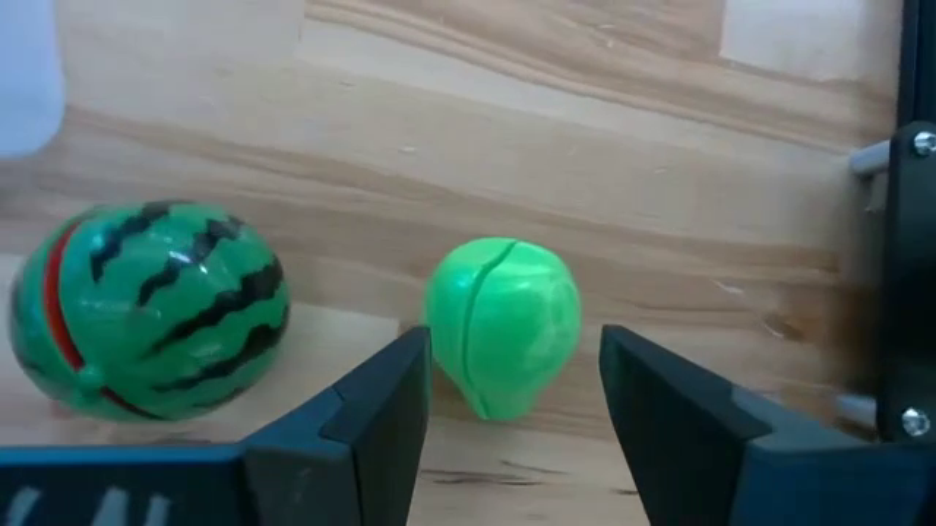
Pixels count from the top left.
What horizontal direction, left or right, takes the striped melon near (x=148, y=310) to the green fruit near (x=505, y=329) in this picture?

right

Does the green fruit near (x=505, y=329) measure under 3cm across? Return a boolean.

False

